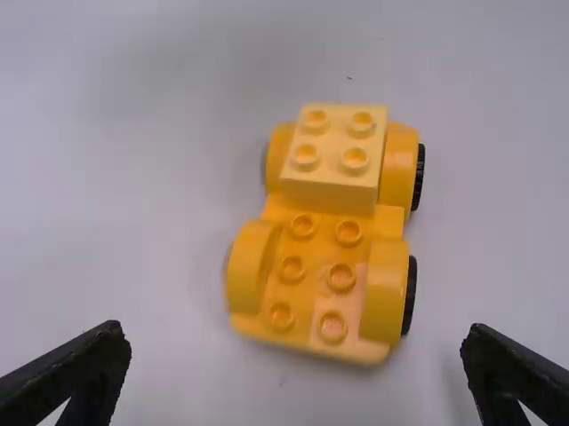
Prompt: How far is it from the pale yellow four-stud block at (331,145) over to the point at (324,263) in mm? Digits only. If something is missing from the image, reply 'unknown'.
Response: 41

Prompt: what is distance between the yellow wheeled chassis at (311,257) and the point at (252,243)
(in mm) Digits only. If something is missing from the image, reply 'unknown'.
Response: 21

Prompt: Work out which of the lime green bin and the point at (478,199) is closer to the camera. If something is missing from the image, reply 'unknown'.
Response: unknown

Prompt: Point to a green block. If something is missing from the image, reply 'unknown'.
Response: unknown

